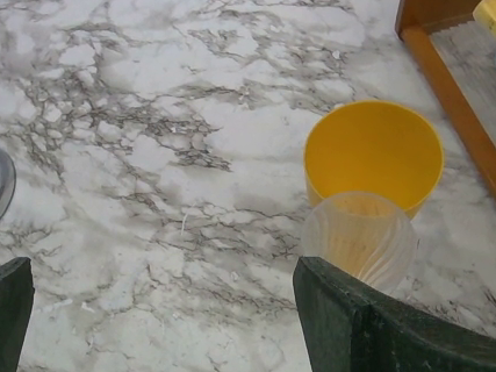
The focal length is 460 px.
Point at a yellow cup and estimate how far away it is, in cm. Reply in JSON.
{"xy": [376, 148], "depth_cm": 31.4}
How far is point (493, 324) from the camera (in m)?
0.371
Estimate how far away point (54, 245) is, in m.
0.511
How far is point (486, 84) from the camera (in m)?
0.453
